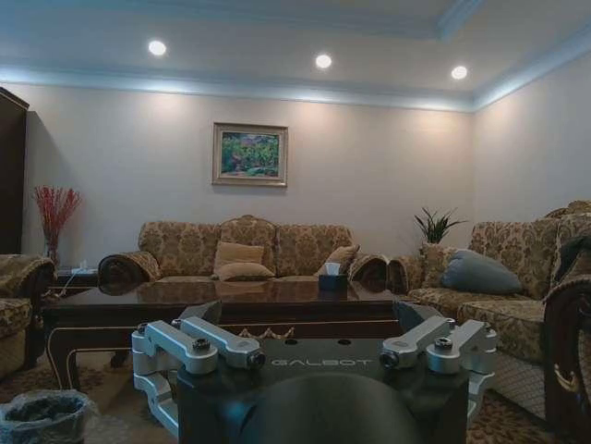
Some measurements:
(1) Is the surface at (321, 65) or is the bin located at (46, 417) the farther one from the camera?
Solution: The surface at (321, 65)
(2) Is the surface at (50, 283) or is the surface at (424, 70) the farther one from the camera?
Solution: The surface at (424, 70)
(3) Is the surface at (409, 90) or is the surface at (259, 249) the farther one from the camera?
Solution: The surface at (409, 90)
